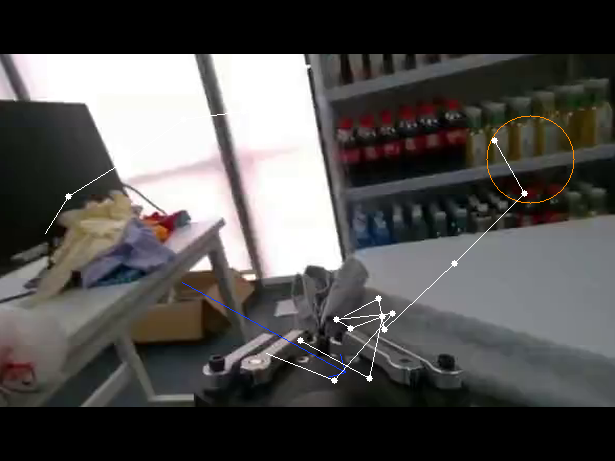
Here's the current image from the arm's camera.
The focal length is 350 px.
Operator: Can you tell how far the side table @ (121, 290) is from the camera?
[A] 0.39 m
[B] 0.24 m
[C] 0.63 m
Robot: [C] 0.63 m
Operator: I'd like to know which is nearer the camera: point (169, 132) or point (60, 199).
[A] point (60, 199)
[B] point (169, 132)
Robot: [A] point (60, 199)
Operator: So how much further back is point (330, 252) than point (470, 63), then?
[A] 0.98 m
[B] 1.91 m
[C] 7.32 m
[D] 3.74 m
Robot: [A] 0.98 m
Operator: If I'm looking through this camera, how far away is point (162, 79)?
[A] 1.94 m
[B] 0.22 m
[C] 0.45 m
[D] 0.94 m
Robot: [A] 1.94 m
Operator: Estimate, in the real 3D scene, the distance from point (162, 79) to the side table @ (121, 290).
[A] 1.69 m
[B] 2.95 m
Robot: [A] 1.69 m
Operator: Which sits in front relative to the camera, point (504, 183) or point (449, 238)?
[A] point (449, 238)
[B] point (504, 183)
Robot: [A] point (449, 238)
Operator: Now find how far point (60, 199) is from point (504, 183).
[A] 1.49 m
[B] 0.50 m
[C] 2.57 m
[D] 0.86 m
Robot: [A] 1.49 m
